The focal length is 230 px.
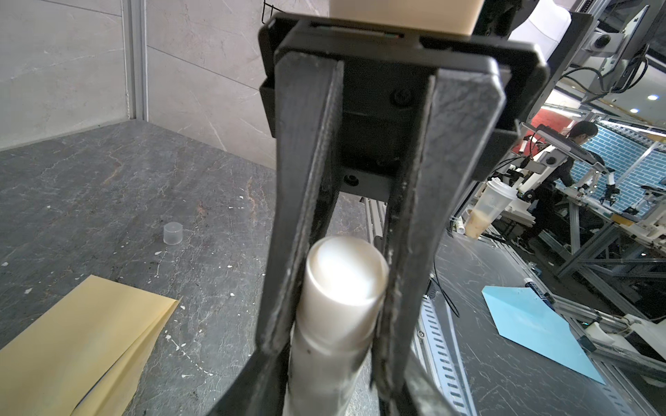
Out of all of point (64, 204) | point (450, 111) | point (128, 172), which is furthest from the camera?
point (128, 172)

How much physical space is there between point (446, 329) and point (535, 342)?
0.224 meters

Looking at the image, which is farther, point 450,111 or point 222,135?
point 222,135

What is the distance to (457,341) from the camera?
41.9 centimetres

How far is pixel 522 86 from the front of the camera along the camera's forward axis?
0.078m

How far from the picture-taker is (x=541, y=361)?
1.471 ft

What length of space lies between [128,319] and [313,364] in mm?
328

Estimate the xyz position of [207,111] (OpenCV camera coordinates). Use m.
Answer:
(-0.376, -0.241, 0.701)

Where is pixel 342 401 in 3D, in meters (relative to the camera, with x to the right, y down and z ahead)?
(0.003, 0.062, 0.075)

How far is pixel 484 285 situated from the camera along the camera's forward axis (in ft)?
1.939

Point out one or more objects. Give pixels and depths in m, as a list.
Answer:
- glue stick (342, 284): 0.057 m
- envelope (82, 342): 0.244 m

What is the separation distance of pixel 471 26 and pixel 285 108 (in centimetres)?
6.7

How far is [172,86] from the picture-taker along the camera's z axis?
26.54 inches

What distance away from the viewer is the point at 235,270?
380mm

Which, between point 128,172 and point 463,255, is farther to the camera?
point 463,255

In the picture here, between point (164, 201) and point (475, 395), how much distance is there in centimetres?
60.9

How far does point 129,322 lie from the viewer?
27.2 centimetres

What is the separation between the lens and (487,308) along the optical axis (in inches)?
20.55
